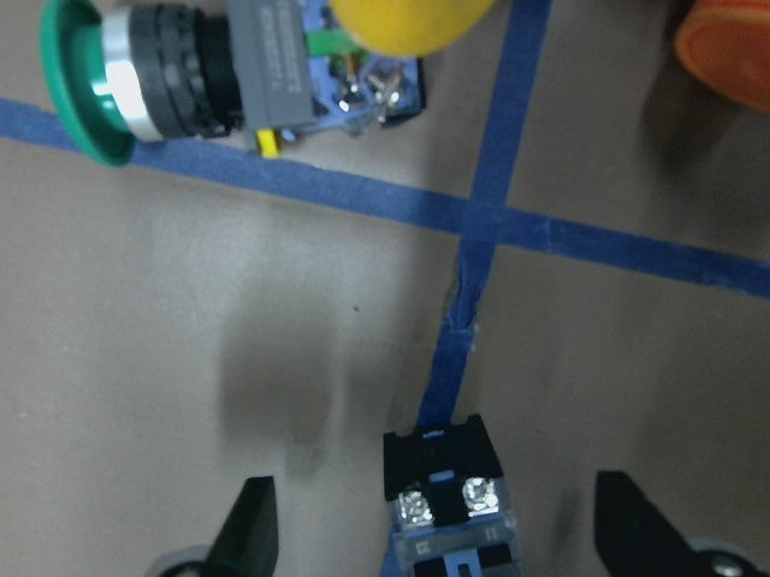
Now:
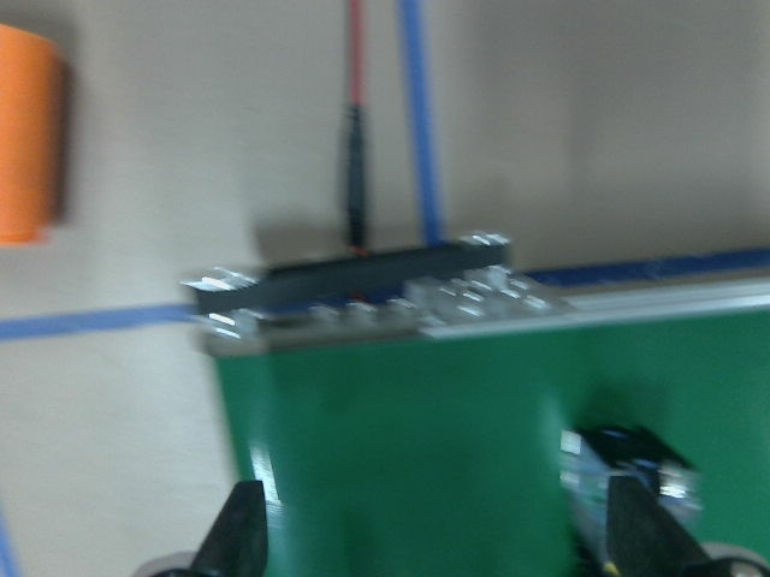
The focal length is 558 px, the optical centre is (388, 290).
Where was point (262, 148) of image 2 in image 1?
out of view
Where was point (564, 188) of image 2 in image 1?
out of view
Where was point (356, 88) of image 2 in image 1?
out of view
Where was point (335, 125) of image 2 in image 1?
out of view
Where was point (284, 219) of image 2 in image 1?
out of view
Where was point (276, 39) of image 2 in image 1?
out of view
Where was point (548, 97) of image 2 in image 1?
out of view
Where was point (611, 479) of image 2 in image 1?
on the gripper
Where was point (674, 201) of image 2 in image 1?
out of view
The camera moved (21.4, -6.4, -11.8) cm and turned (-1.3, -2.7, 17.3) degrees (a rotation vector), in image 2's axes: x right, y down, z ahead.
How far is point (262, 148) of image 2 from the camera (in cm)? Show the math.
Same point in image 1: out of view, so can't triangulate
Depth by eye ≈ 25.4 cm
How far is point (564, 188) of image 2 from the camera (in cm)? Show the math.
Same point in image 1: out of view, so can't triangulate
Depth by eye ≈ 26.4 cm
